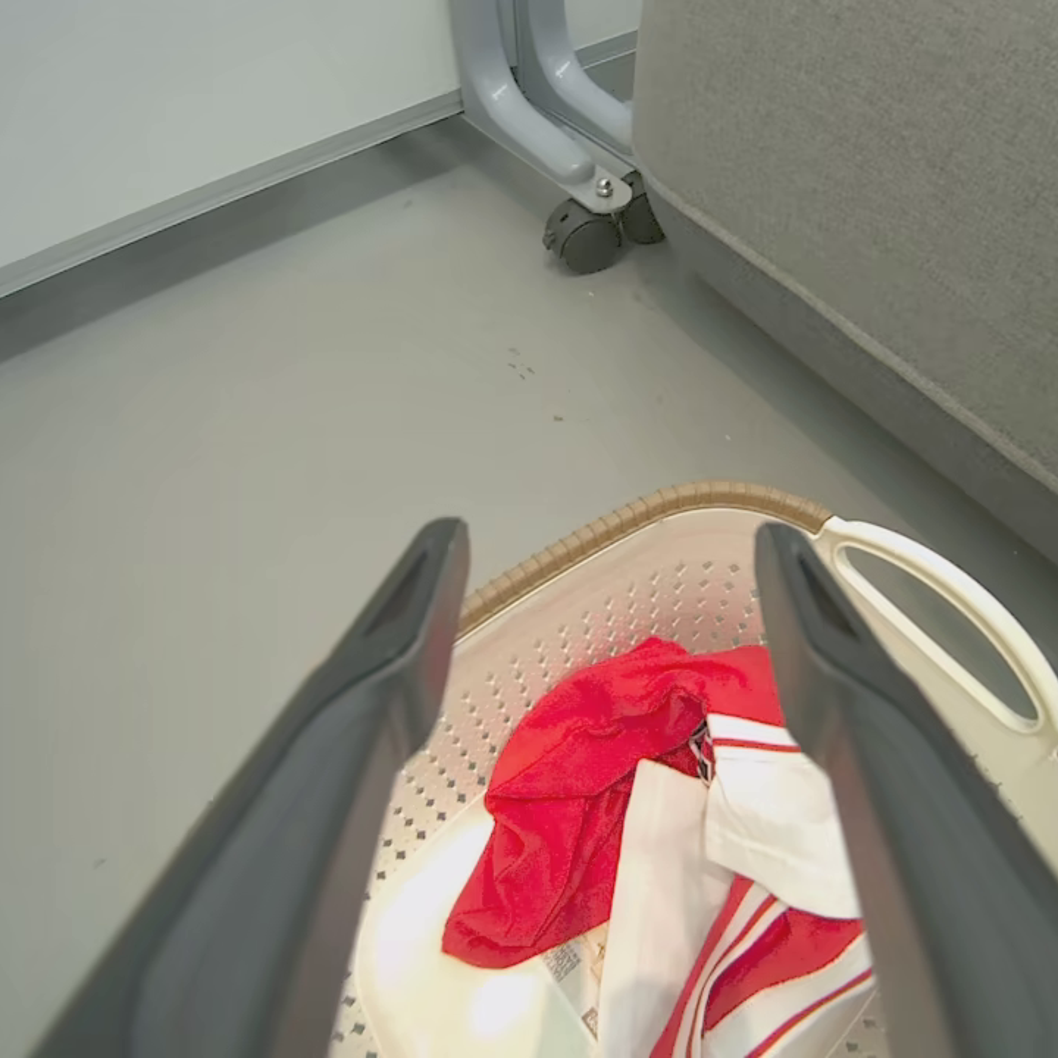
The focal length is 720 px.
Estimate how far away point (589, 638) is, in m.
0.338
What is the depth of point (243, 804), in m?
0.063
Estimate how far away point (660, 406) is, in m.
0.533
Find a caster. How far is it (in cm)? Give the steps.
Pixel: (579, 232)
Edges: (545, 224), (617, 255)
Span in pixels = sqrt((617 - 545)^2 + (255 - 224)^2) = 78 px
Real span ≈ 6.4 cm
Depth = focal length * real span / span in pixels = 720 * 6.4 / 78 = 59.1 cm
